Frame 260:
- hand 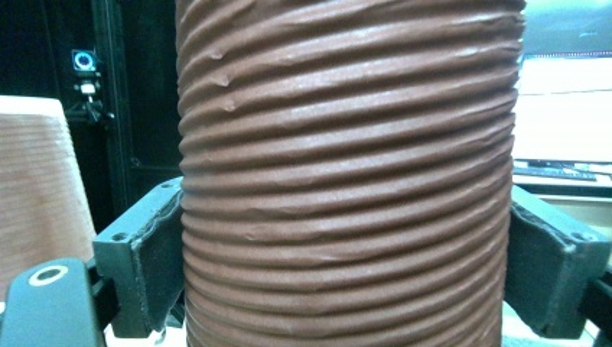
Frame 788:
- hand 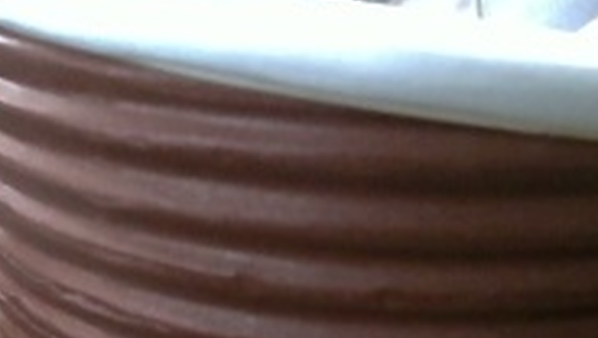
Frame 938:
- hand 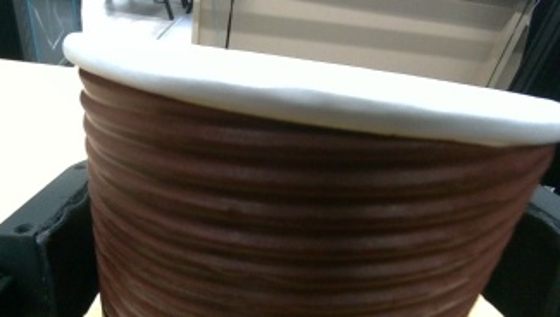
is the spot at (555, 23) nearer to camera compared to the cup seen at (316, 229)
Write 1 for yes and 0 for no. 0
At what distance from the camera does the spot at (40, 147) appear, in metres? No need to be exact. roughly 0.2 m
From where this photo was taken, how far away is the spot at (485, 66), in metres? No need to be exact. roughly 1.5 m
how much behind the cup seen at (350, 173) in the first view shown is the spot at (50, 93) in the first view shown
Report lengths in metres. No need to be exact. roughly 1.1 m
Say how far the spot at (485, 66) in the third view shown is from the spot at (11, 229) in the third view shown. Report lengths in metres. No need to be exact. roughly 1.7 m
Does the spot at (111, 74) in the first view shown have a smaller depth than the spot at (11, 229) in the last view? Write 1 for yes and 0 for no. 0
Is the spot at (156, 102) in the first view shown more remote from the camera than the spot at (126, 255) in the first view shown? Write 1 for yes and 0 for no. 1
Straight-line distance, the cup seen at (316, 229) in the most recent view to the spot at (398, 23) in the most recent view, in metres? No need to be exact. roughly 1.5 m
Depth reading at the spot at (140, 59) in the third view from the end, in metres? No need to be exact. roughly 1.3 m
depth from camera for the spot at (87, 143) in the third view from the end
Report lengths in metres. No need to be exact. roughly 1.3 m
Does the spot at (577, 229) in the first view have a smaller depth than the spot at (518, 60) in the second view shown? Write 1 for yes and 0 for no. 0
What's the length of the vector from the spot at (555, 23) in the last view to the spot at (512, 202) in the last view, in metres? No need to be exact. roughly 1.3 m
